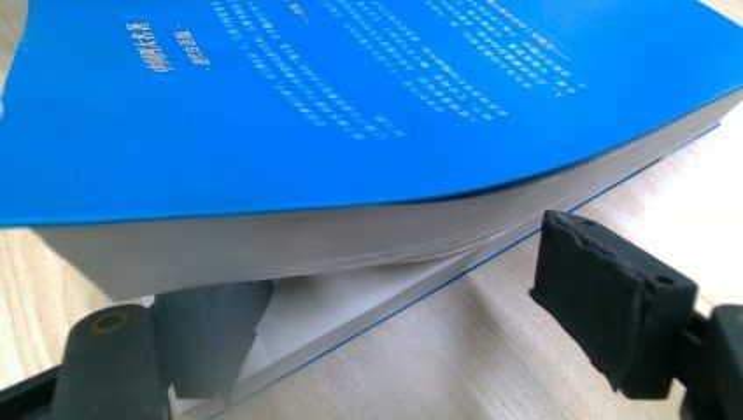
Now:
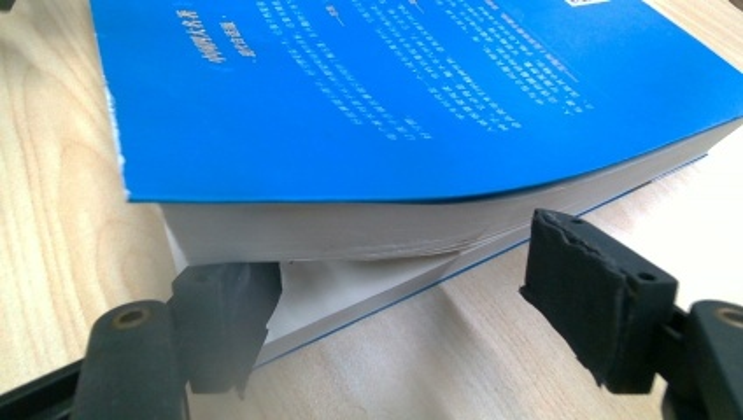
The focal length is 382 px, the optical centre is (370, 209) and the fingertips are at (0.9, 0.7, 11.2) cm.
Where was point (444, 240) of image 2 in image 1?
[431, 244]
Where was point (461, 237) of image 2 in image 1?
[451, 239]
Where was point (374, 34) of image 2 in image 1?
[342, 29]
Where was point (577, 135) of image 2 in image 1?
[571, 118]
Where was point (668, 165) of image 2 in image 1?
[677, 140]
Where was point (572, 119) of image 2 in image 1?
[564, 102]
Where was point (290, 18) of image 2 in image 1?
[251, 21]
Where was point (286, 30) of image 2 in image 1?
[246, 34]
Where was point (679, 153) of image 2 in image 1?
[687, 126]
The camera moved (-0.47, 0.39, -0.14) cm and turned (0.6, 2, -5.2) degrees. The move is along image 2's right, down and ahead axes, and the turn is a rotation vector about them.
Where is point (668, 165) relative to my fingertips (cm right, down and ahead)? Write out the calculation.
Match in image 1: (677, 140)
Lens distortion: small
With the camera's turn undone = (677, 140) rotated by (-0.6, -2, 5.2) degrees = (660, 173)
Shift in x = 660 - 668 = -8 px, too small to triangulate
Depth ≈ 16.1 cm
Right of the camera = (x - centre x) × depth / focal length = (668 - 370) × 16.1 / 382 = 12.6 cm
Down from the camera = (y - centre y) × depth / focal length = (165 - 209) × 16.1 / 382 = -1.9 cm
From the fingertips = (right, down, depth) - fingertips = (12.6, -1.9, 16.1) - (0.9, 0.7, 11.2) = (11.7, -2.6, 4.9) cm
Between the fingers? no
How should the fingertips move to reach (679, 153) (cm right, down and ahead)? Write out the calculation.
Match in image 1: (687, 126)
Lens distortion: small, but there's too little parallax to triangulate reliably
Depth ≈ 15.2 cm
Right of the camera = (x - centre x) × depth / focal length = (679 - 370) × 15.2 / 382 = 12.3 cm
Down from the camera = (y - centre y) × depth / focal length = (153 - 209) × 15.2 / 382 = -2.2 cm
From the fingertips = (right, down, depth) - fingertips = (12.3, -2.2, 15.2) - (0.9, 0.7, 11.2) = (11.4, -2.9, 4.0) cm
Between the fingers? no
